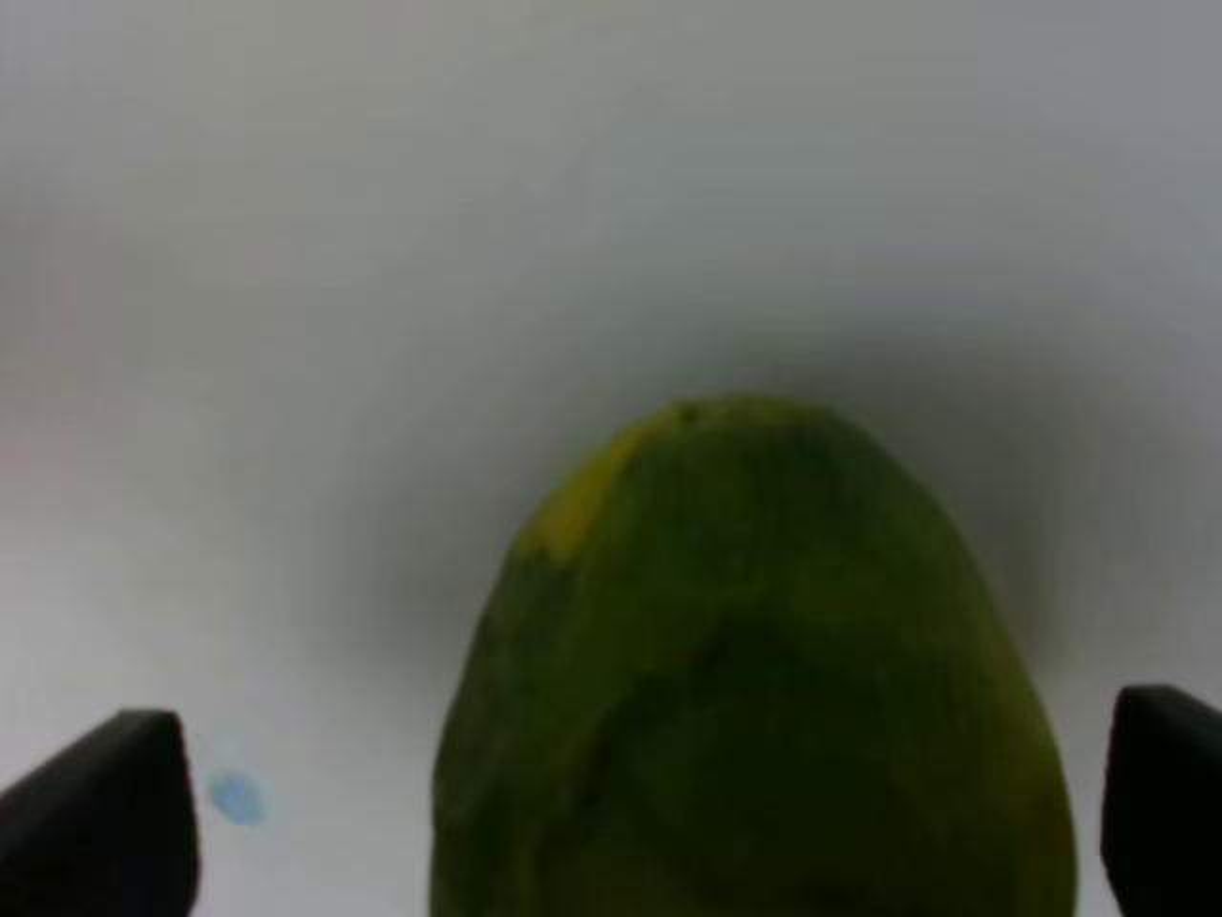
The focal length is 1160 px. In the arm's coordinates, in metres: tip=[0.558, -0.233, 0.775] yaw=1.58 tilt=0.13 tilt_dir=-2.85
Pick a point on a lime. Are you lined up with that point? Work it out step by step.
Lime: pixel (745, 667)
Where the gripper would land: (639, 751)
Error right in the picture ≈ 0.009 m
Error up in the picture ≈ 0.016 m
Picture right, in the arm's axes = (cos(yaw), sin(yaw)) = (cos(1.58), sin(1.58)) = (-0.009, 1.000)
Picture up, in the arm's axes = (-sin(yaw), cos(yaw)) = (-1.000, -0.009)
Move = error right × picture right + error up × picture up = 0.009 × (-0.009, 1.000) + 0.016 × (-1.000, -0.009) = (-0.016, 0.009) m
Goal = tip + move = (0.558, -0.233) + (-0.016, 0.009) = (0.542, -0.224) m
Distance to move = √((-0.016)² + 0.009²) = 0.018 m
Lined up (within 0.02 m)? 0.018 < 0.02, so yes
